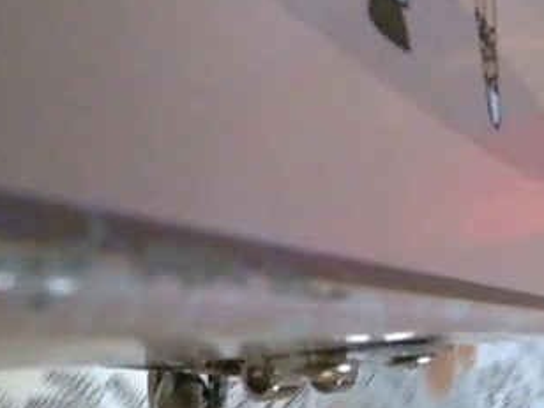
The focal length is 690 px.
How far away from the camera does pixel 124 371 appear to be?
0.138m

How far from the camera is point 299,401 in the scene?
19.3 cm

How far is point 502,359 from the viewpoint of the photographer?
0.374 m

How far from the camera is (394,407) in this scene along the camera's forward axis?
0.813 ft

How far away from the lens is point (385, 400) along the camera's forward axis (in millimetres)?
243

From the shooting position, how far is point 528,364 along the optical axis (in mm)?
421
